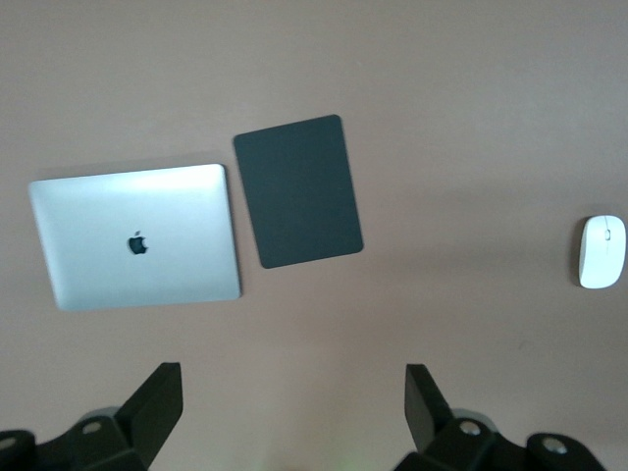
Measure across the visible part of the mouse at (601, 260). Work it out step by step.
True span ≈ 11.4 cm
Edges: (600, 288), (604, 215)
Apparent span = √((604 − 600)² + (288 − 215)²) = 73 px
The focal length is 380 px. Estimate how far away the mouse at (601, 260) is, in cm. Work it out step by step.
Distance from the camera = focal length × true span ÷ apparent span = 380 × 11.4 ÷ 73 = 59.3 cm
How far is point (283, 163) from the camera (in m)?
0.566
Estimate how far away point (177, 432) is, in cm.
66.7
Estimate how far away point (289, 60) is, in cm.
53.8
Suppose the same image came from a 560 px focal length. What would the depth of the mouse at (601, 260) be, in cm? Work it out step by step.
Distance from the camera = focal length × true span ÷ apparent span = 560 × 11.4 ÷ 73 = 87.5 cm
